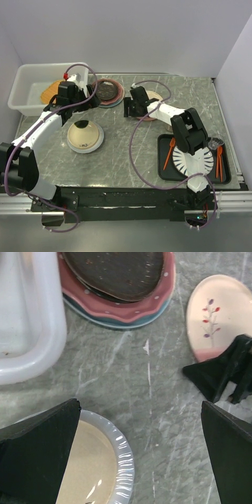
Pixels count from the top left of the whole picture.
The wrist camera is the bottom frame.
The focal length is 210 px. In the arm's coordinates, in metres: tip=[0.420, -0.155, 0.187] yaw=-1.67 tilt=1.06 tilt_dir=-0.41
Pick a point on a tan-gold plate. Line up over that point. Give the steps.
Tan-gold plate: pixel (92, 464)
Going straight down, the gripper lands at: (88, 402)
Error right in the image ≈ 0.001 m
Error up in the image ≈ -0.078 m
Image right, in the arm's axes = (cos(yaw), sin(yaw)) = (cos(-1.67), sin(-1.67)) = (-0.099, -0.995)
Image up, in the arm's axes = (-sin(yaw), cos(yaw)) = (0.995, -0.099)
Move = error right × image right + error up × image up = 0.001 × (-0.099, -0.995) + (-0.078) × (0.995, -0.099) = (-0.078, 0.007) m
Target = tip + move = (0.420, -0.155) + (-0.078, 0.007) = (0.342, -0.148) m
Distance to move = √((-0.078)² + 0.007²) = 0.078 m
Lined up before moving (within 0.02 m)? 0.078 ≥ 0.02, so no
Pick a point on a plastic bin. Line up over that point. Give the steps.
Plastic bin: pixel (20, 330)
Going straight down, the gripper lands at: (88, 402)
Error right in the image ≈ -0.089 m
Error up in the image ≈ 0.090 m
Image right, in the arm's axes = (cos(yaw), sin(yaw)) = (cos(-1.67), sin(-1.67)) = (-0.099, -0.995)
Image up, in the arm's axes = (-sin(yaw), cos(yaw)) = (0.995, -0.099)
Move = error right × image right + error up × image up = -0.089 × (-0.099, -0.995) + 0.090 × (0.995, -0.099) = (0.098, 0.080) m
Target = tip + move = (0.420, -0.155) + (0.098, 0.080) = (0.518, -0.075) m
Distance to move = √(0.098² + 0.080²) = 0.127 m
Lined up before moving (within 0.02 m)? 0.127 ≥ 0.02, so no
